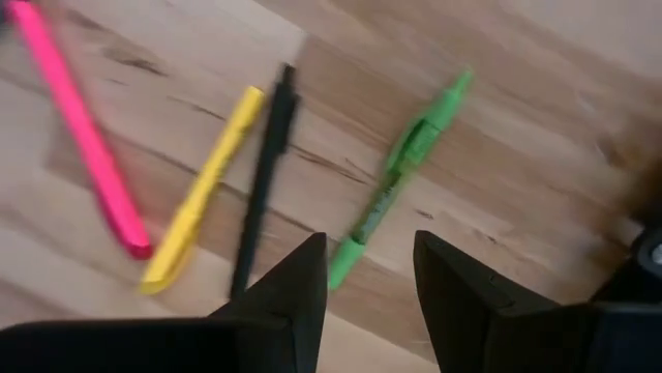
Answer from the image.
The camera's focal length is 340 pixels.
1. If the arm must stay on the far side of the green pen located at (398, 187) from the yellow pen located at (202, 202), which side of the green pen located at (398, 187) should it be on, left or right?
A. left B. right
B.
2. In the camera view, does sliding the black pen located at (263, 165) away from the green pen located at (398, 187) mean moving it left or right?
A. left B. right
A.
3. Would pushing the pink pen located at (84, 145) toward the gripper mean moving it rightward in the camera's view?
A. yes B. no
A.
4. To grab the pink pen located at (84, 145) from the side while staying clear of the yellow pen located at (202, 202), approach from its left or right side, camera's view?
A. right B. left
B.
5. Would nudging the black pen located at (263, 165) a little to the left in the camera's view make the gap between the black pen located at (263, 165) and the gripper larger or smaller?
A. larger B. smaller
A.
